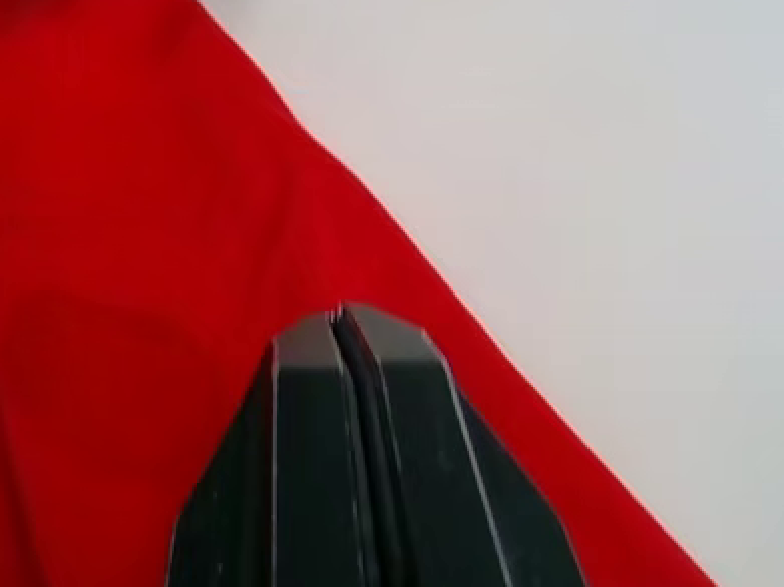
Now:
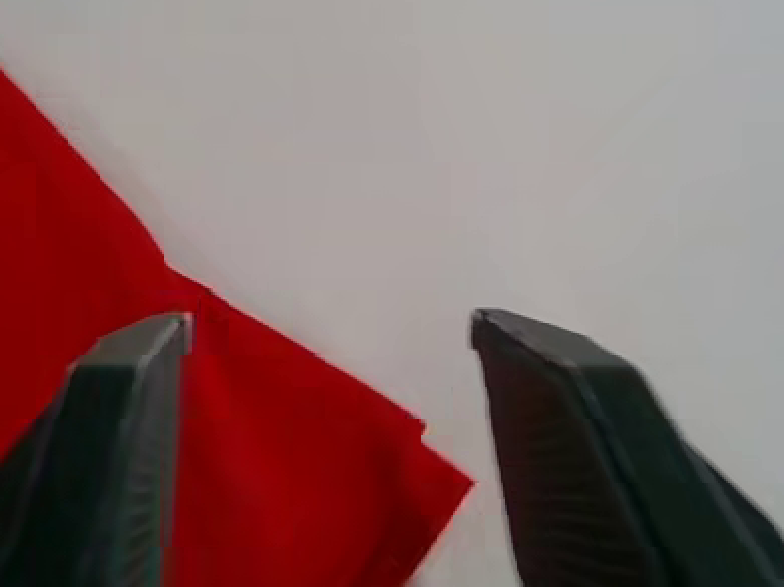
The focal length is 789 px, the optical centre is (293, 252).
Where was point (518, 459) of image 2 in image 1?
on the gripper
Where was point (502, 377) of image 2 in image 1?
on the gripper
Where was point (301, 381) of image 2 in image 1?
out of view
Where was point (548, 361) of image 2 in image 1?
on the gripper
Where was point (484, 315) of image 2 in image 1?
on the gripper
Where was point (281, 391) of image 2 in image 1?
out of view
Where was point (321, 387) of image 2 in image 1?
out of view
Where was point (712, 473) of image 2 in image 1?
on the gripper
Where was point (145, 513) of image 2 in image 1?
on the gripper
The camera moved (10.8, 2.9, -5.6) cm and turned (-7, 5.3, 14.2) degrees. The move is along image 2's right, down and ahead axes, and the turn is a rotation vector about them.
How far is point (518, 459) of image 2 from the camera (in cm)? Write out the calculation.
Same point in image 1: it moves with the camera, so can't triangulate
Depth ≈ 8.6 cm
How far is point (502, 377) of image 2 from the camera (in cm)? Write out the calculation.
Same point in image 1: it moves with the camera, so can't triangulate
Depth ≈ 9.1 cm
